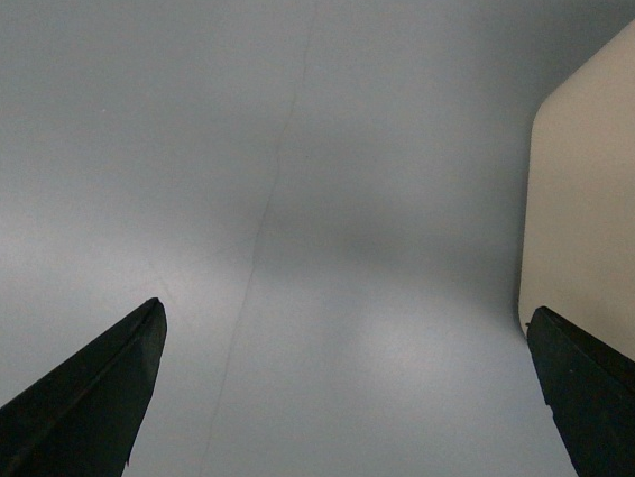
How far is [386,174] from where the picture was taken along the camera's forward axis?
12.85 inches

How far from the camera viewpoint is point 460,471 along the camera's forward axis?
30.4cm

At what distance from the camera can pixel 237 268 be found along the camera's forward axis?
0.321 metres

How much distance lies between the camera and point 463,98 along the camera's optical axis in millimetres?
331

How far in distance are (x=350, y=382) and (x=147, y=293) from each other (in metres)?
0.158

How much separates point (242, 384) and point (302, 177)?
153 mm

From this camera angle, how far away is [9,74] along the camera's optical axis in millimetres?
342

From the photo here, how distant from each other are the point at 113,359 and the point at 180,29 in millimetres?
329

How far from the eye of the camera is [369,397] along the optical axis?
0.310 metres

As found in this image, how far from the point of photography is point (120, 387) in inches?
3.12

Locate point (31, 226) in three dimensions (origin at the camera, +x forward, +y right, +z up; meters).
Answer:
(0.328, -0.216, 0.009)

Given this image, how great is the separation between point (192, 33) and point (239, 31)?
3.7 centimetres

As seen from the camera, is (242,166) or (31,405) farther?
(242,166)

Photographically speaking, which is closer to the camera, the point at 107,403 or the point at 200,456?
the point at 107,403

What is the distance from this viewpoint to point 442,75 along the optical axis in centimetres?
33.4

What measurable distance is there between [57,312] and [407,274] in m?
0.255

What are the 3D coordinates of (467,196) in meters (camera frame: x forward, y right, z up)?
(0.323, 0.107, 0.030)

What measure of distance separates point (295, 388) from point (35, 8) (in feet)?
1.178

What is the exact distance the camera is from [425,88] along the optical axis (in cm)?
33.3

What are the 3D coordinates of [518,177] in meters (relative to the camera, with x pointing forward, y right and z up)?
(0.324, 0.144, 0.043)

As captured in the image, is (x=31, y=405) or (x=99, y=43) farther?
(x=99, y=43)
